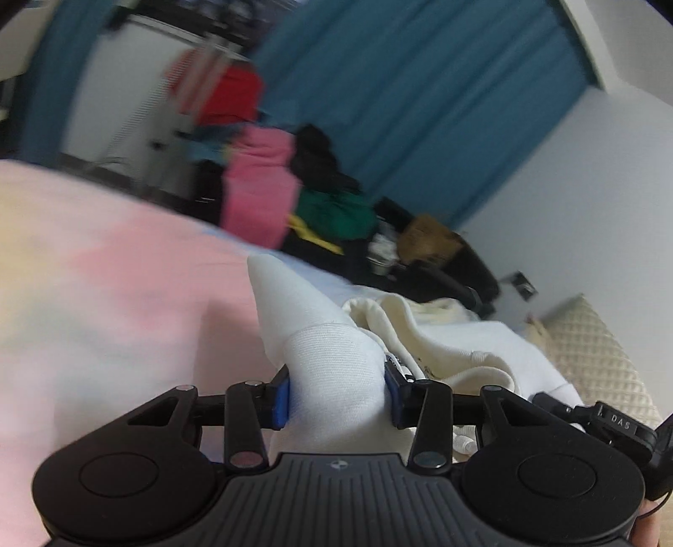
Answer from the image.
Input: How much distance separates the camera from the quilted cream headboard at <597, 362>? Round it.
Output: 1.1 m from the camera.
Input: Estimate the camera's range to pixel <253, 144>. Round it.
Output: Close to 1.2 m.
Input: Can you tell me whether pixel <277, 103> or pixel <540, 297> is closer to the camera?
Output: That's pixel <277, 103>.
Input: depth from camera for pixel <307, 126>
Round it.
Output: The depth is 1.4 m.
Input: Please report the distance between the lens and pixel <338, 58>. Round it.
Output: Around 1.2 m.
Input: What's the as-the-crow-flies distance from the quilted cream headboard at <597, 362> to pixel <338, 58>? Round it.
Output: Best guess: 1.9 m.
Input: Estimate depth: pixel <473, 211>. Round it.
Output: About 2.1 m.
